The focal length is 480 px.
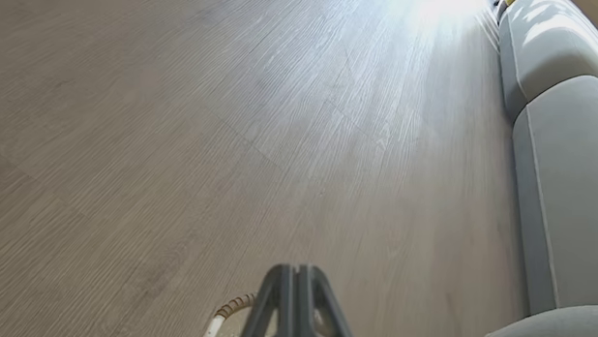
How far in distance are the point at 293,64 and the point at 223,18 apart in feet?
0.59

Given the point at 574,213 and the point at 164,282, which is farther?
the point at 574,213

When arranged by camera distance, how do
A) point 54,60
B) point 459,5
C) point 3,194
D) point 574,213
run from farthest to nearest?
point 459,5 > point 574,213 > point 54,60 > point 3,194

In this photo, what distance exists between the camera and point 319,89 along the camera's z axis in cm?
110.2

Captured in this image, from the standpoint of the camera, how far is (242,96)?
90.0 cm

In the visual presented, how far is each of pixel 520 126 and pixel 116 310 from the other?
154.6 cm

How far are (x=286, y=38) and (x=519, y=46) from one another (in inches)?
55.74

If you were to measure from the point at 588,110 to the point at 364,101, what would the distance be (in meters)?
0.74

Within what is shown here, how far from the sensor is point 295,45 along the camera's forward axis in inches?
45.39

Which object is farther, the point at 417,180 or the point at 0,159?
the point at 417,180

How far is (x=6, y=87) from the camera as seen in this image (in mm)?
608

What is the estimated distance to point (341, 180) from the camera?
93.6 cm

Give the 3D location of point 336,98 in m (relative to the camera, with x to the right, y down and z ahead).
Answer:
(0.085, -0.161, 1.120)

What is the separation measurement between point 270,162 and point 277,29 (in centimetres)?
43.1

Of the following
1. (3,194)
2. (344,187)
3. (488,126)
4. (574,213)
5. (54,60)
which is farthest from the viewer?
(488,126)

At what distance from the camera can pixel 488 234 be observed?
47.57 inches

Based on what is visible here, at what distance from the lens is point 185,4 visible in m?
0.96

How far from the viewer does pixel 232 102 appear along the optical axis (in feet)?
2.85

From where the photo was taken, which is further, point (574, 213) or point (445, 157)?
point (445, 157)

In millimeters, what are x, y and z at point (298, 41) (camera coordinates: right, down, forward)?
(-2, -302, 1171)

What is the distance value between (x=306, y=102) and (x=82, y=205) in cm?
56.6

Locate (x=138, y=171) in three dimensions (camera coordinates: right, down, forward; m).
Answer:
(-0.220, 0.005, 0.654)

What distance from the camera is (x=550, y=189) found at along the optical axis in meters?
1.26
